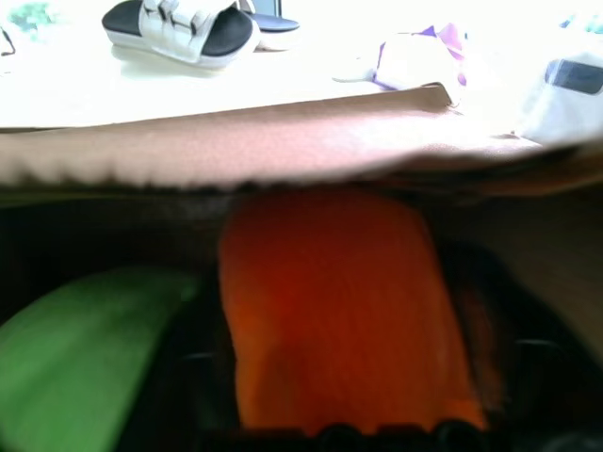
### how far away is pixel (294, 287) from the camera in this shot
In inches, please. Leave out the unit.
3

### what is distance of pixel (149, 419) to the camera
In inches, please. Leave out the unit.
3

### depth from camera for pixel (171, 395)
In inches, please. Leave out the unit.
3

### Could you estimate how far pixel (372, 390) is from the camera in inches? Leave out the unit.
3

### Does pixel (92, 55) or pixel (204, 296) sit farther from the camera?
pixel (92, 55)

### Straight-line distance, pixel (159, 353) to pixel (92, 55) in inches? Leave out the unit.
18

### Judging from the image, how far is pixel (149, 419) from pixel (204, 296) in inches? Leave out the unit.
1

